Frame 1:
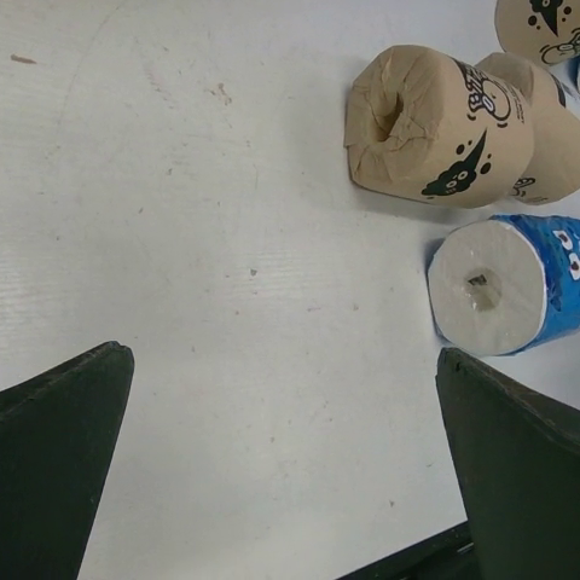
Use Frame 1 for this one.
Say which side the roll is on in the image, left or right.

Right.

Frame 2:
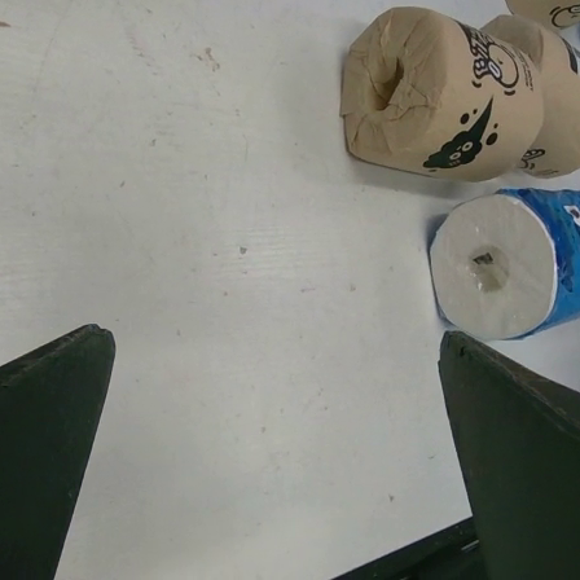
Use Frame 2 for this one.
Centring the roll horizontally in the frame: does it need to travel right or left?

Left.

